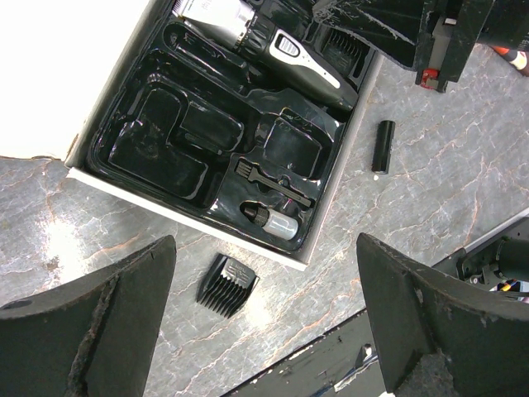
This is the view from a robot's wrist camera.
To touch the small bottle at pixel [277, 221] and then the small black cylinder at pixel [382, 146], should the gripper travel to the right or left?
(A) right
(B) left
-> (A) right
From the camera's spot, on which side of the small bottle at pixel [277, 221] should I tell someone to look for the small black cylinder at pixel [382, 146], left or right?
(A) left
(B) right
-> (B) right
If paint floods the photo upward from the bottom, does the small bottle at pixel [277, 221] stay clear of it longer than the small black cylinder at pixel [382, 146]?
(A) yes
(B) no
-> (B) no
